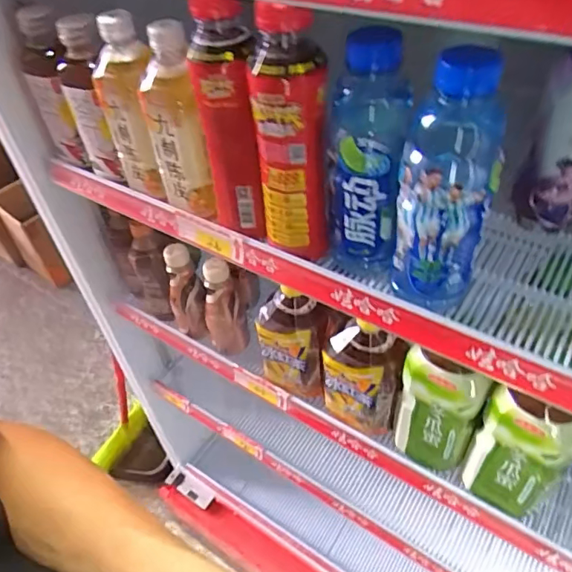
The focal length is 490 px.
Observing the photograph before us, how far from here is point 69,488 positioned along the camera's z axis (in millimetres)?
362

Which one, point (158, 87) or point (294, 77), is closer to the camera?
point (294, 77)

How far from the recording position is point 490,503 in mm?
562

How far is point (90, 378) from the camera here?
192.3 centimetres

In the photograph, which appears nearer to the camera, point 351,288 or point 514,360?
point 514,360

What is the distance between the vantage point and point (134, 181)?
57.3 centimetres

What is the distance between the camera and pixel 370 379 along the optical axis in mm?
544

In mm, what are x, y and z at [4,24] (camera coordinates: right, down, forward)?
(-309, -286, 541)

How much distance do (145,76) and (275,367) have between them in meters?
0.38

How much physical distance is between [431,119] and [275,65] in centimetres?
12.1

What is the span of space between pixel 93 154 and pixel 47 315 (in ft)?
6.07

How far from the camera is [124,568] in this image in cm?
32.7

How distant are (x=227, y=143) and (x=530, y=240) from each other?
31.7 centimetres

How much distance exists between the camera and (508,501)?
1.779 feet

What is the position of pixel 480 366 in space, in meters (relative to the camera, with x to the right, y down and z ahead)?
(0.159, 0.066, 0.403)

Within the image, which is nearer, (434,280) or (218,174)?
(434,280)

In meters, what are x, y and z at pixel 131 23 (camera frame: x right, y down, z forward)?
(-0.148, -0.251, 0.473)

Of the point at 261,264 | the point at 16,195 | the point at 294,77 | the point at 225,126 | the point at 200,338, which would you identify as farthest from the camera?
the point at 16,195

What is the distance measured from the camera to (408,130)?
36.0 cm

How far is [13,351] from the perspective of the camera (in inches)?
85.81

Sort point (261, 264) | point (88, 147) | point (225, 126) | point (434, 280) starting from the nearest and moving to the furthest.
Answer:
point (434, 280) < point (225, 126) < point (261, 264) < point (88, 147)

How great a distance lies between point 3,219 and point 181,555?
2.19 metres

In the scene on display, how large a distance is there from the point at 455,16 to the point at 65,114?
47.6 cm
